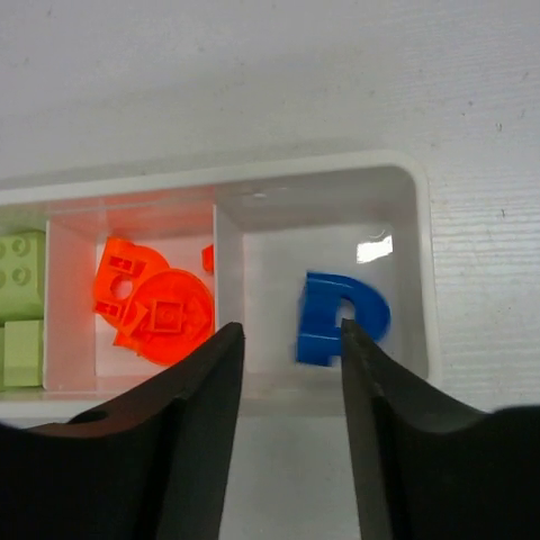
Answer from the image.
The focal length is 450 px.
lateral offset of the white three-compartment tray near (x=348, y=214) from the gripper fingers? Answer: Right by 1.0 in.
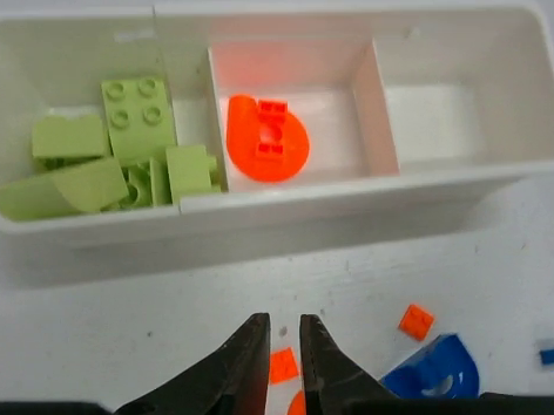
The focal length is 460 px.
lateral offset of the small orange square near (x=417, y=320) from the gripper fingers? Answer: Right by 2.7 in.
